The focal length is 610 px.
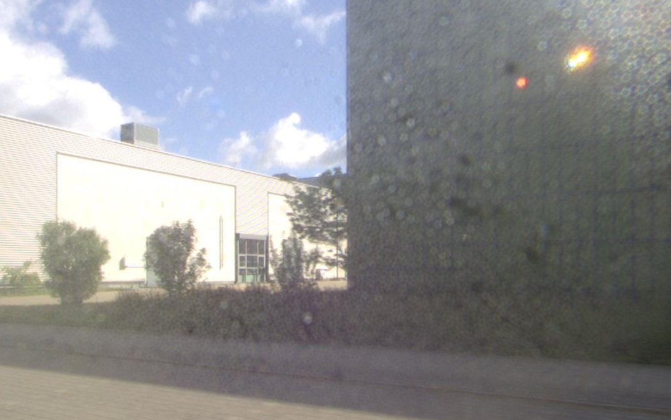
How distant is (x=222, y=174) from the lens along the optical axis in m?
45.4

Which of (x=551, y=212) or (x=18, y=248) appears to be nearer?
(x=551, y=212)

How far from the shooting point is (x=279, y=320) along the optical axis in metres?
11.4

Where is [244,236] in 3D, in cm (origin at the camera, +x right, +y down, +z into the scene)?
(-711, 199, 4719)

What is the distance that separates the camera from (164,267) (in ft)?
50.1

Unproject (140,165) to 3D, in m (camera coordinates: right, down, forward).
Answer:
(-12.33, -2.69, 37.87)

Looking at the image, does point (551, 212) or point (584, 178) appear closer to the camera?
point (551, 212)

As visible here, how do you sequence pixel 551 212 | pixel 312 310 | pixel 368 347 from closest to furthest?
pixel 368 347
pixel 312 310
pixel 551 212

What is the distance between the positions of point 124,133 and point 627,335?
36.7 meters

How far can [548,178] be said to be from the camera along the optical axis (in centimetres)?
1628

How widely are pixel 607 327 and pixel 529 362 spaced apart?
124cm

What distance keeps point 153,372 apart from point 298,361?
208 centimetres

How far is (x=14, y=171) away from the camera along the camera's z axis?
3005cm

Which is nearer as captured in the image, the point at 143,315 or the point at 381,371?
the point at 381,371

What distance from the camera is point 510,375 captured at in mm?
7778

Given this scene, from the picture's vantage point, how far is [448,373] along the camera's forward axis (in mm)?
7854

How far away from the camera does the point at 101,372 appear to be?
25.9 ft

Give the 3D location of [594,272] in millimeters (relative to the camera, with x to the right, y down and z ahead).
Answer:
(6326, 1505, 15569)

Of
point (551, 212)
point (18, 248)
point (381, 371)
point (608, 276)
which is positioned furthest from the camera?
point (18, 248)

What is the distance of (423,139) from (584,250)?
5158 millimetres

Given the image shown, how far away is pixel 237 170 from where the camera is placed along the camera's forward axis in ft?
153

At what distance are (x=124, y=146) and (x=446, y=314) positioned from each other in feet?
102

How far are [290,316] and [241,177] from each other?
36885 millimetres
